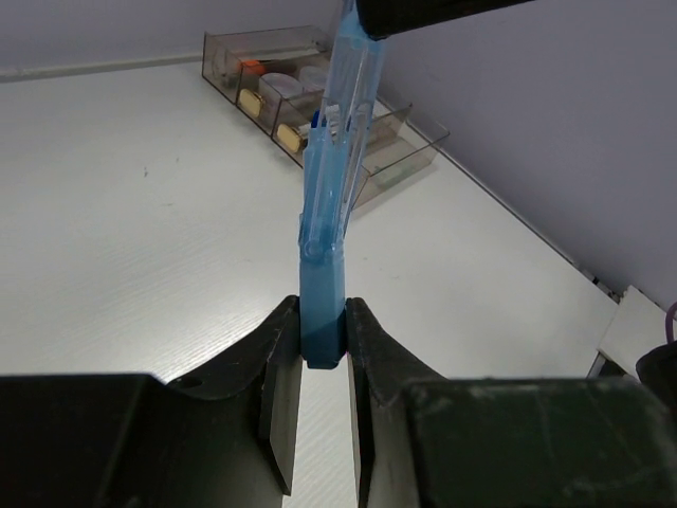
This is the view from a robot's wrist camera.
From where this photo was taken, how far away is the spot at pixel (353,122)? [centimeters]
11.0 cm
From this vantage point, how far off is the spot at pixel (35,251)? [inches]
14.2 in
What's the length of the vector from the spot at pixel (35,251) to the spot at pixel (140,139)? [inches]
7.4 in
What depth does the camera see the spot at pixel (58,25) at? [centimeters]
50.3 cm
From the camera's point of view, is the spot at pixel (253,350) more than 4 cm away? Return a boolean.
True
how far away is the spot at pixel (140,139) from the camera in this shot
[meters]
0.486 m
